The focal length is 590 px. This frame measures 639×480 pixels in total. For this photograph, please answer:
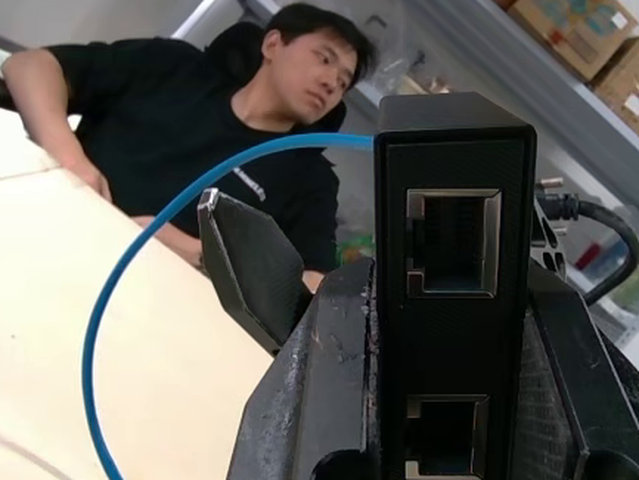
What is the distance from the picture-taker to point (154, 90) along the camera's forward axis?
1052 mm

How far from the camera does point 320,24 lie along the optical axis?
1.089 meters

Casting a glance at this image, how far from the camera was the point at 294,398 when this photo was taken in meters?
0.067

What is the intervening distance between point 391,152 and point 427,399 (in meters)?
0.034

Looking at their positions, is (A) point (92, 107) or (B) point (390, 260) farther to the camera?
(A) point (92, 107)

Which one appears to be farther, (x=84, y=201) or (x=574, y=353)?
(x=84, y=201)

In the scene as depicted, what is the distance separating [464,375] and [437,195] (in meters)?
0.025

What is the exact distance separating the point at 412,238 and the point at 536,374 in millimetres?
23

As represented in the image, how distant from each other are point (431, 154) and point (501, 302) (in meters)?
0.022

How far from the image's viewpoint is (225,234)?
12.4cm

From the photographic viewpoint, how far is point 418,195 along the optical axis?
0.246 feet

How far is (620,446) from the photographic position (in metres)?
0.056

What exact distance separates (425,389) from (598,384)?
24 mm

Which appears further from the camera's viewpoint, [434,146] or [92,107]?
[92,107]

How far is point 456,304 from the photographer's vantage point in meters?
0.077

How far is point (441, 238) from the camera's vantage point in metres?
0.076

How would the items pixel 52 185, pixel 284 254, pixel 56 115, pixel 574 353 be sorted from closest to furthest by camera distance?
pixel 574 353 < pixel 284 254 < pixel 52 185 < pixel 56 115

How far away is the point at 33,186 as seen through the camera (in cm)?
59.1

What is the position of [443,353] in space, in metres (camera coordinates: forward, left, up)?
(0.078, -0.017, -0.015)

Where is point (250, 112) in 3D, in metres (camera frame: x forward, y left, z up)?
(1.114, 0.128, 0.240)

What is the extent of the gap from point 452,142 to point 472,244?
14 millimetres

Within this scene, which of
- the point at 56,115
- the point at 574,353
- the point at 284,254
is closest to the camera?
the point at 574,353

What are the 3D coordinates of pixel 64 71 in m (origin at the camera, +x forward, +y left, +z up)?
(0.984, 0.413, 0.275)
